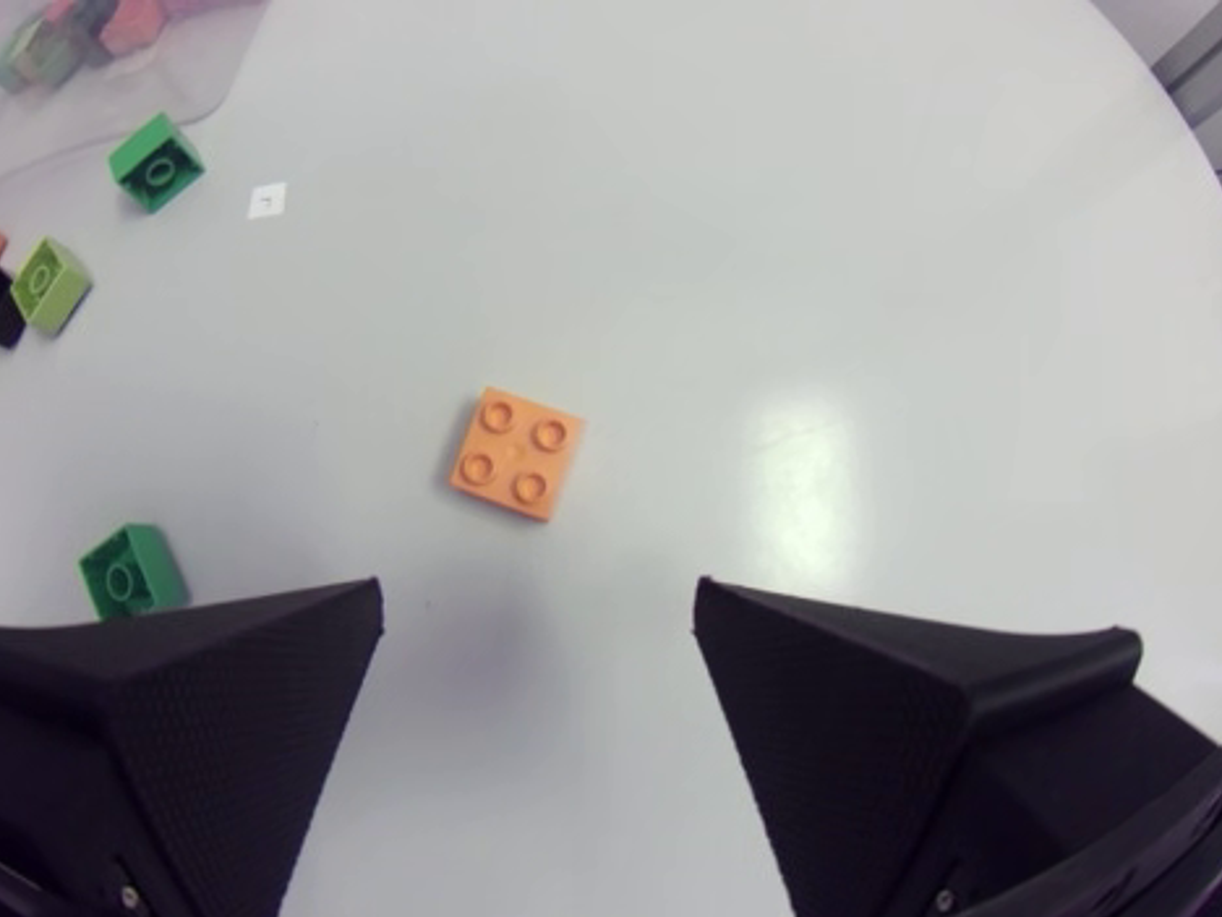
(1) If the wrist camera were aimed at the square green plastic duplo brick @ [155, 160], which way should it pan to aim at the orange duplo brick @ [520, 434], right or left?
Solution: Right.
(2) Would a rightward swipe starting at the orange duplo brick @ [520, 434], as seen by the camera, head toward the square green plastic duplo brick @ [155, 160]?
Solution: No.
